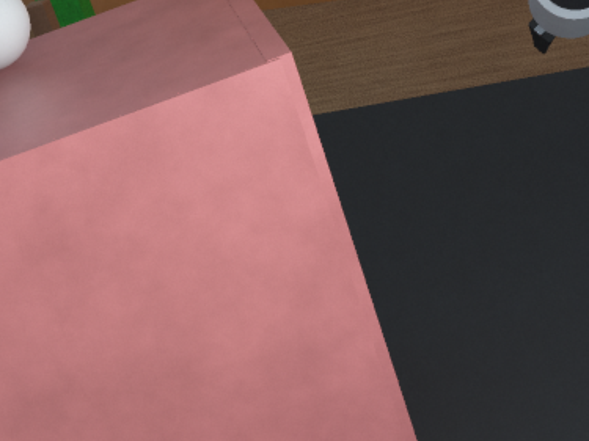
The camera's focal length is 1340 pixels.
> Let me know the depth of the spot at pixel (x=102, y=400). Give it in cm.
86.4
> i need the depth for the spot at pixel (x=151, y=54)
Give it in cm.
90.1
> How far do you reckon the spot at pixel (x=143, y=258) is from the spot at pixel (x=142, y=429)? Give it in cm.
12.2
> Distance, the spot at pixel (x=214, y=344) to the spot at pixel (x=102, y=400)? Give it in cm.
8.2
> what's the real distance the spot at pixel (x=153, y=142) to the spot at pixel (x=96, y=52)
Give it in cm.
17.1
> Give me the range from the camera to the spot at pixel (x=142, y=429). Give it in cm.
87.7
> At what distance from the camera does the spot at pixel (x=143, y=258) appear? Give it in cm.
83.3
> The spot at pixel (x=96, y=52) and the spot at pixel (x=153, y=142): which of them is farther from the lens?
spot at pixel (x=96, y=52)
